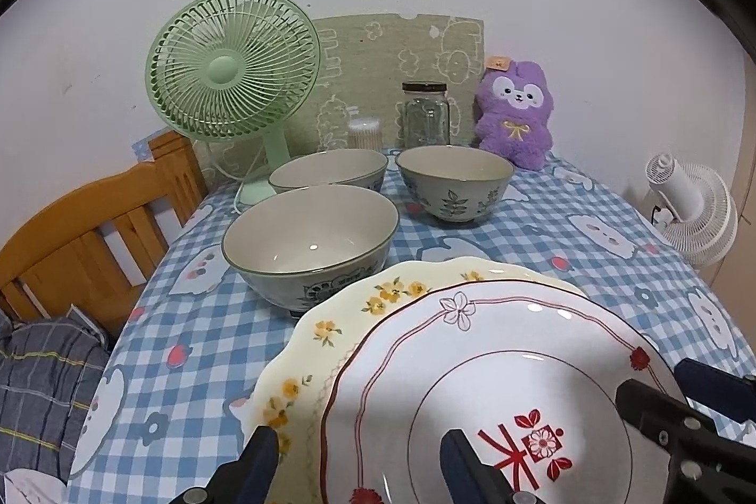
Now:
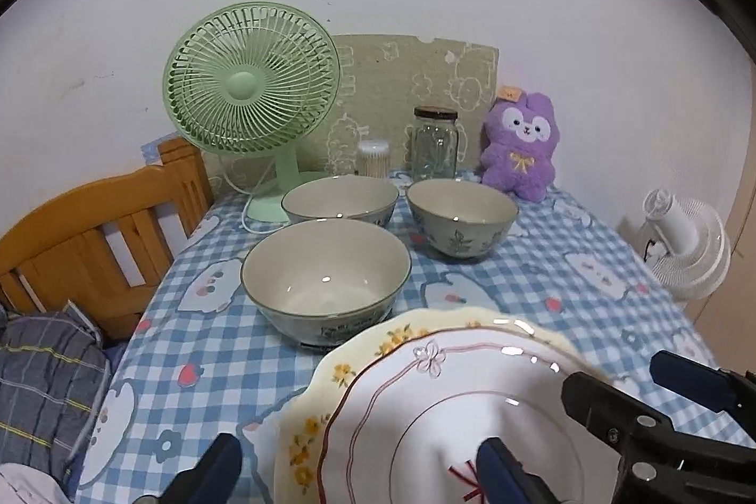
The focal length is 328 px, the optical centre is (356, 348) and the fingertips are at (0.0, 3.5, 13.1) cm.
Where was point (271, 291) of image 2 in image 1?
[255, 259]
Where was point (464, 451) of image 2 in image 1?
[490, 415]
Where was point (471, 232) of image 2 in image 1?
[465, 191]
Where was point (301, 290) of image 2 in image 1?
[287, 258]
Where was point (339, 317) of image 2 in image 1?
[322, 272]
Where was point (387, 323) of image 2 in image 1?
[374, 277]
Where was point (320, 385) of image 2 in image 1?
[299, 344]
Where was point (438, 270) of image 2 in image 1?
[435, 235]
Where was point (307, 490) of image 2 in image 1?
[284, 458]
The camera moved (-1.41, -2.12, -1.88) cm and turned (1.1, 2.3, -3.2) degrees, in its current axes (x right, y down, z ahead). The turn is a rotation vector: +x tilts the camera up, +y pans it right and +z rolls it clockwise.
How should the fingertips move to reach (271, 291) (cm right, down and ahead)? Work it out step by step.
Match in image 1: (255, 259)
Lens distortion: too large to triangulate
Depth by eye ≈ 24.5 cm
Right of the camera ≈ -6.6 cm
Down from the camera ≈ -4.4 cm
From the fingertips = (right, down, depth) - fingertips = (-6.6, -4.4, 24.5) - (0.0, 3.5, 13.1) = (-6.6, -7.9, 11.4) cm
Between the fingers? no
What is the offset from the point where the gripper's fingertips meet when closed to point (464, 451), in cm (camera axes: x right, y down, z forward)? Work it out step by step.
Match in image 1: (490, 415)
Lens distortion: too large to triangulate
Depth by eye ≈ 17.0 cm
Right of the camera ≈ 6.0 cm
Down from the camera ≈ 5.8 cm
From the fingertips = (right, down, depth) - fingertips = (6.0, 5.8, 17.0) - (0.0, 3.5, 13.1) = (6.0, 2.3, 3.9) cm
Between the fingers? no
